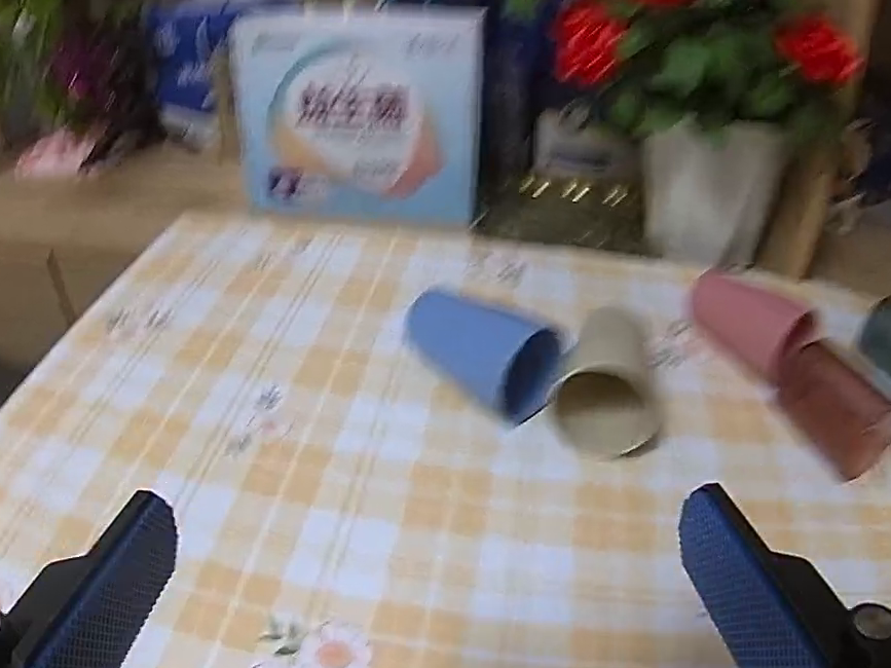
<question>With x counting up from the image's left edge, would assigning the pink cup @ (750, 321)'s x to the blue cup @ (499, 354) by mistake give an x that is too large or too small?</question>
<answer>too large</answer>
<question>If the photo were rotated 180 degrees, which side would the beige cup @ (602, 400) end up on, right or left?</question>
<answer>left</answer>
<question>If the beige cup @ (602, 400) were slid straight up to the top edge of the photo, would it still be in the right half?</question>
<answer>yes</answer>
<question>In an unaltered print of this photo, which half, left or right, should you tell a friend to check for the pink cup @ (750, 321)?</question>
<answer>right</answer>
